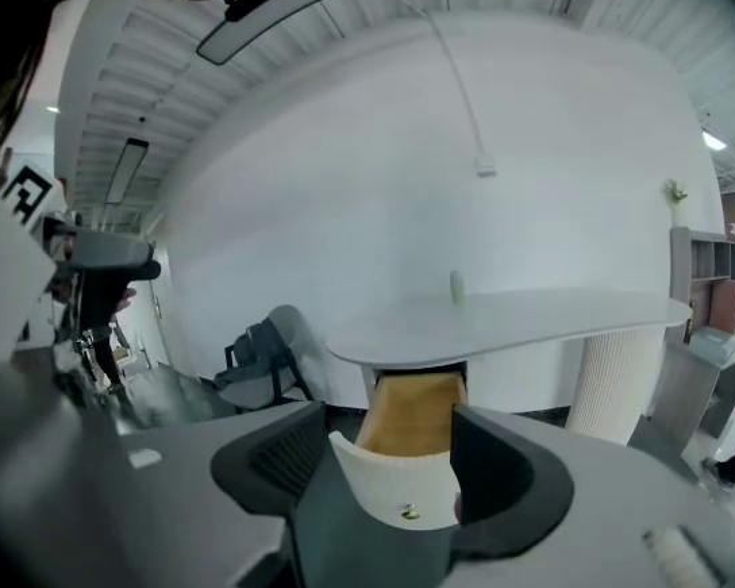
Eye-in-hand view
1. Which is the more faraway one, the small bottle at column 457, row 285 or the drawer at column 412, row 429?
small bottle
2. For the log: distance between the small bottle at column 457, row 285 and the drawer at column 412, row 429 in cm? Roughly is fine.
54
3. Determine whether point column 291, row 349 or point column 395, row 402 is closer to the camera.
point column 395, row 402
4. how far between point column 418, row 381 and point column 442, row 337
Give it in cm. Roughly is fine.
20
5. Which is closer to where the photo was taken from, point column 226, row 215 or point column 442, row 337?
point column 442, row 337
